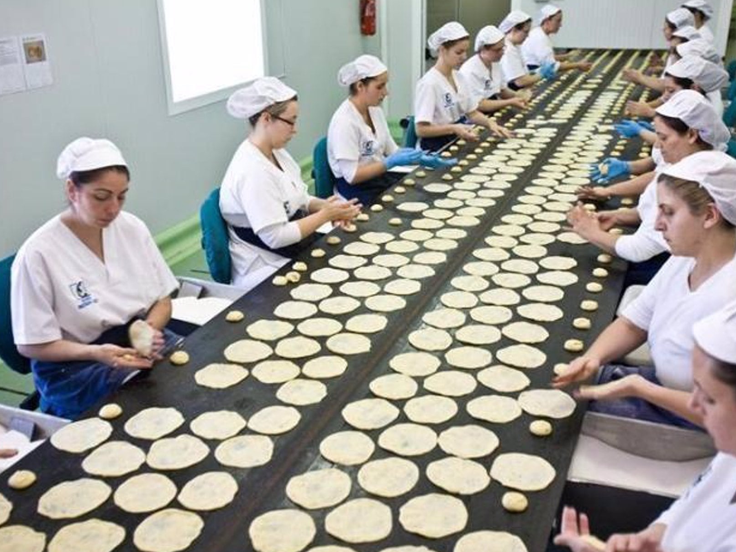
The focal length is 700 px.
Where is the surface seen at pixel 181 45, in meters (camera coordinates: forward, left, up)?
(4.88, 1.30, 1.61)

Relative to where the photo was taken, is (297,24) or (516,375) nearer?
(516,375)

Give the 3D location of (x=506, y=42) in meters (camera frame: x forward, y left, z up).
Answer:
(6.14, -1.21, 2.04)

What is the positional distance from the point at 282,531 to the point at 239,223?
1.70 m

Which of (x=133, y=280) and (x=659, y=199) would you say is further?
(x=133, y=280)

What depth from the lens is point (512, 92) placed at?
5.70m

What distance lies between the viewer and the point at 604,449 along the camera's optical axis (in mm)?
1740

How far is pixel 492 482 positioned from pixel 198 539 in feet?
1.96

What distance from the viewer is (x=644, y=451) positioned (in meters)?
1.73

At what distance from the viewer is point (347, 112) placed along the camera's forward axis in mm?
3652

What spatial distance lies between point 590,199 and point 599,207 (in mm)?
73

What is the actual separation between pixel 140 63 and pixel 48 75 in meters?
0.77

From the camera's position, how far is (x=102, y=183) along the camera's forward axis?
200 centimetres

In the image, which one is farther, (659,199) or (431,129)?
(431,129)

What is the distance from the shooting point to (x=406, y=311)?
2185 millimetres

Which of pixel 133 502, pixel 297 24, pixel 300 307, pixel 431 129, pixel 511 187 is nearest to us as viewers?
pixel 133 502

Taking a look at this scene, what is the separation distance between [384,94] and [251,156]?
1.27 m

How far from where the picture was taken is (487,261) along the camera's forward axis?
256 centimetres

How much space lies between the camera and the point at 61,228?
207 centimetres

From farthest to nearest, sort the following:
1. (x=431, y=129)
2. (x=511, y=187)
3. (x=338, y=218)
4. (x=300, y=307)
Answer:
(x=431, y=129) → (x=511, y=187) → (x=338, y=218) → (x=300, y=307)

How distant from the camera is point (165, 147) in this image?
4703 mm

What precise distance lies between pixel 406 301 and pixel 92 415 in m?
1.01

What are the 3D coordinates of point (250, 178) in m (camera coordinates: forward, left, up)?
(2.66, 0.45, 0.37)
